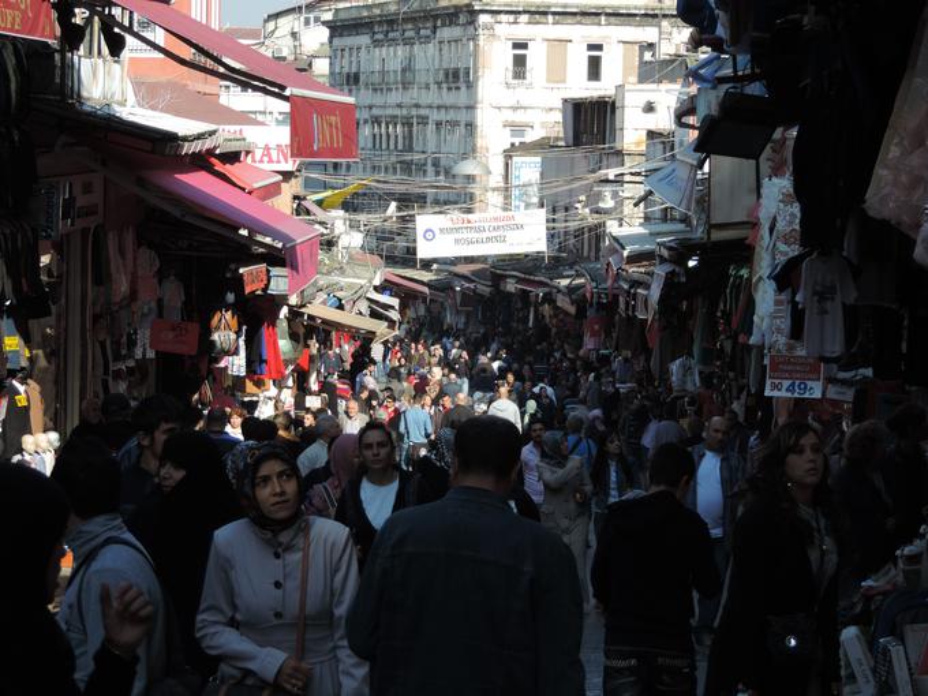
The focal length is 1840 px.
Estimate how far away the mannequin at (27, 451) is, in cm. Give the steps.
Edges: (13, 455), (45, 467)
Real size ≈ 25.2 cm
Apparent size = √((45 - 13)² + (467 - 455)²) = 34 px
Distance from the camera = focal length · real size / apparent size = 1840 · 25.2 / 34 = 1363.8 cm
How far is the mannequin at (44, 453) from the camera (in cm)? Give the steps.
Edges: (48, 432), (46, 474)
Real size ≈ 32.2 cm
Apparent size = √((48 - 46)² + (474 - 432)²) = 42 px
Distance from the camera = focal length · real size / apparent size = 1840 · 32.2 / 42 = 1410.7 cm
